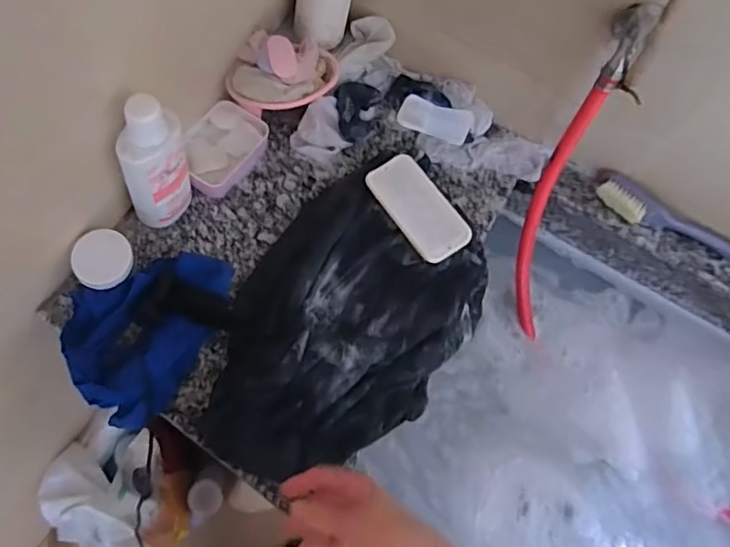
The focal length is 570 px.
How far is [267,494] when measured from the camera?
62.0 centimetres

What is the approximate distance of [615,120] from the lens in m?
0.817

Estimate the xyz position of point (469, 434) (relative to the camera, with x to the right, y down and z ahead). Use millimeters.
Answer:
(128, 209, 832)

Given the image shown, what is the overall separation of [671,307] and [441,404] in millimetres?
396

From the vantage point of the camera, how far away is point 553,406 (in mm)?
873

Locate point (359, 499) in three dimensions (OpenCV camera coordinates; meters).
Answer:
(-0.012, 0.187, 0.510)

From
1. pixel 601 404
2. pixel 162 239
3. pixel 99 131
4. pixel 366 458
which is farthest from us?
pixel 601 404

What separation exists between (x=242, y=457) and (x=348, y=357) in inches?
6.26

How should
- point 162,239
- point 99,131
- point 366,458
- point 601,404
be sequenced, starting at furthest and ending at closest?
point 601,404 → point 366,458 → point 162,239 → point 99,131

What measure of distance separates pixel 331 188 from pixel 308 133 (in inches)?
3.30

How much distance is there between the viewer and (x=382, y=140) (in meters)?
0.826

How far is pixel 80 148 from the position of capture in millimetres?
549

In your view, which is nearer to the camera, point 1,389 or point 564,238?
point 1,389

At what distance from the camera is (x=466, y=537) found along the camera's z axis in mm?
787

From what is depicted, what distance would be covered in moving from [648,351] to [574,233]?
7.62 inches

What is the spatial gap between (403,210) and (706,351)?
531mm

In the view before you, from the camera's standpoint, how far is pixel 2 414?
75.4 centimetres

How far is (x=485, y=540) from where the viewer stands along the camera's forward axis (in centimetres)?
79.5

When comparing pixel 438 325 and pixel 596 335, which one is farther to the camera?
pixel 596 335

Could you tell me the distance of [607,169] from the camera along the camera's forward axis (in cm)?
84.7

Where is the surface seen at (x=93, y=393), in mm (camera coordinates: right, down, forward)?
(-289, 127, 573)

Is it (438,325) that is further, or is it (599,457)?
(599,457)

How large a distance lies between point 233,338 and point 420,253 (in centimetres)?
24.8
